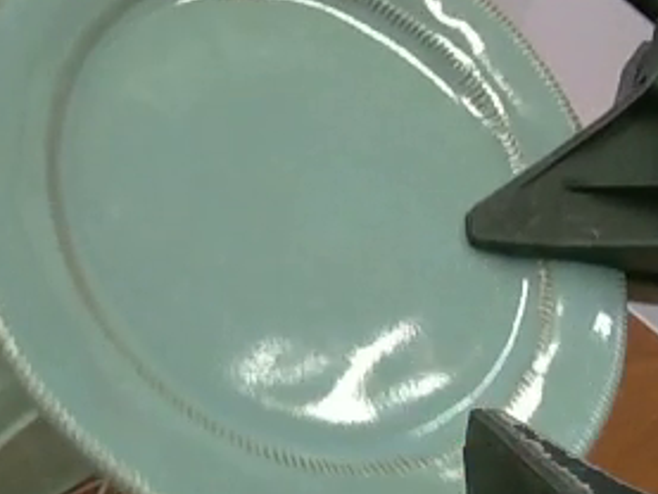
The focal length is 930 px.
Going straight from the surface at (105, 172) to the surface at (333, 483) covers 0.10m.
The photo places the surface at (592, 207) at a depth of 0.31m.
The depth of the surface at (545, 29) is 1.01m.
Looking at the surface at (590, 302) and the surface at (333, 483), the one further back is the surface at (590, 302).
